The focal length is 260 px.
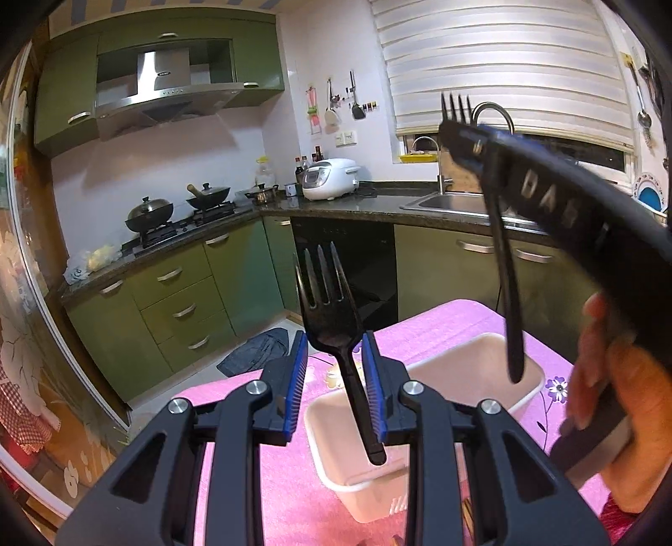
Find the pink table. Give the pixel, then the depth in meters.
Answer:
[441, 323], 0.414 meters

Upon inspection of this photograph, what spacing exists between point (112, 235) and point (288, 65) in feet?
5.593

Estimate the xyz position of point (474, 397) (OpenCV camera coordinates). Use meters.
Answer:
(0.113, 0.097, 0.167)

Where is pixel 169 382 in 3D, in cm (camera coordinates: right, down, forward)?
(-96.2, 62.2, 120.2)

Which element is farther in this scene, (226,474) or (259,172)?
(259,172)

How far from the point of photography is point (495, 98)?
854 mm

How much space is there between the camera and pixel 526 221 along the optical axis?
0.607 meters

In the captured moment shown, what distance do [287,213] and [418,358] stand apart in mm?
1103

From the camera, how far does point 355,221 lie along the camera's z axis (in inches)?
39.45

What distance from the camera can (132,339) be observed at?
3.345 ft

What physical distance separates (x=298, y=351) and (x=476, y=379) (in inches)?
5.69

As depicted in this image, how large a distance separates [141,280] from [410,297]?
1249 millimetres

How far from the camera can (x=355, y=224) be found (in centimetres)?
101.5

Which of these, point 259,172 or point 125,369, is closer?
point 125,369

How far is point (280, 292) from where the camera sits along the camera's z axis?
170.4 cm

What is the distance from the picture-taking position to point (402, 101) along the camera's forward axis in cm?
119.6

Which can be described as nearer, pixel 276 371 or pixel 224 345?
pixel 276 371

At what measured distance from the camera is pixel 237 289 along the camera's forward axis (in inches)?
57.47
